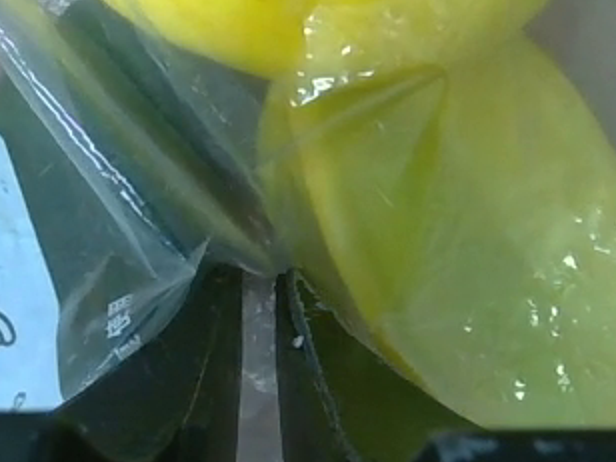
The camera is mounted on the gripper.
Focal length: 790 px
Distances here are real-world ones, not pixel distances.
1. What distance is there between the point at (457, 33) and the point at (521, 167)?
Around 2.9 cm, point to point.
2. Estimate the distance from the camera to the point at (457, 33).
Maybe 11.1 cm.
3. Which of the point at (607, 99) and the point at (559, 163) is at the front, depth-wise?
Looks like the point at (559, 163).
